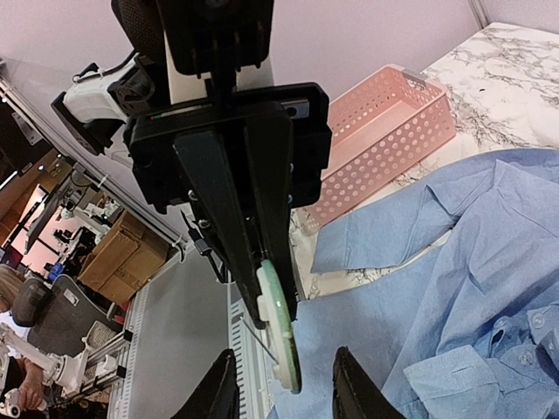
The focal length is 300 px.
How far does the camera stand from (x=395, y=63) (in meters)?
0.612

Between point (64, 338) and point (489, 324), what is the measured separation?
1.742 m

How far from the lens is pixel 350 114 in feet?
1.868

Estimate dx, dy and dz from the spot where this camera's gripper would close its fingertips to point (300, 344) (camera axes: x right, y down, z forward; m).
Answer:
(0.024, 0.119, 0.257)

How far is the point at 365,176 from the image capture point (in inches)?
16.79

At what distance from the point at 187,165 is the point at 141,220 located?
2.395ft

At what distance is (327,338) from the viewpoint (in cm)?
33.4

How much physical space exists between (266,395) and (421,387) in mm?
262

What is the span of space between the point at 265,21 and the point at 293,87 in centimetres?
5.6

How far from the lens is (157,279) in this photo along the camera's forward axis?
795mm

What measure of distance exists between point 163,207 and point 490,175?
348 mm

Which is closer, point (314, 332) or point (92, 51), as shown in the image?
point (314, 332)

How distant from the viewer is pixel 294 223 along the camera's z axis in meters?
0.531

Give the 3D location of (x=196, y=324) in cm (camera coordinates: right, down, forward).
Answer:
(-16.9, 23.1, 54.8)

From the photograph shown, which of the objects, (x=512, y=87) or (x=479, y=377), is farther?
(x=512, y=87)

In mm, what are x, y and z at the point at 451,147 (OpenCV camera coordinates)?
(259, -92, 398)

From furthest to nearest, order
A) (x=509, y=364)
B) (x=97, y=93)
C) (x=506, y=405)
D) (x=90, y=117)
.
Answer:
1. (x=90, y=117)
2. (x=97, y=93)
3. (x=509, y=364)
4. (x=506, y=405)

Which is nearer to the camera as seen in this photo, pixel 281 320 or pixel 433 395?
pixel 281 320

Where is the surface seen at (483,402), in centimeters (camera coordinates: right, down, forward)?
(11.2, 10.8, 11.4)

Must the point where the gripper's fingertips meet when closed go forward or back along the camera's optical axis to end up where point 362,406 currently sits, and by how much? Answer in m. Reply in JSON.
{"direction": "back", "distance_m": 0.035}

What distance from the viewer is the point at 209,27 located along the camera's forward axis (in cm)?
8.0

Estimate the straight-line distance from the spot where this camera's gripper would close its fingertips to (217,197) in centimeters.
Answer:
6.3

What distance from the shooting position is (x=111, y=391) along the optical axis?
58.5cm

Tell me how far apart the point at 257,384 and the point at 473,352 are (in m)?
0.318

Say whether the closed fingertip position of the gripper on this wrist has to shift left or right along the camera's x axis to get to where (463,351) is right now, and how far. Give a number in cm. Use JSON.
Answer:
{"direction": "right", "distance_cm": 11.2}

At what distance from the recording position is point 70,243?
10.323 feet

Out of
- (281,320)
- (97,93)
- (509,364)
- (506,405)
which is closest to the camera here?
(281,320)
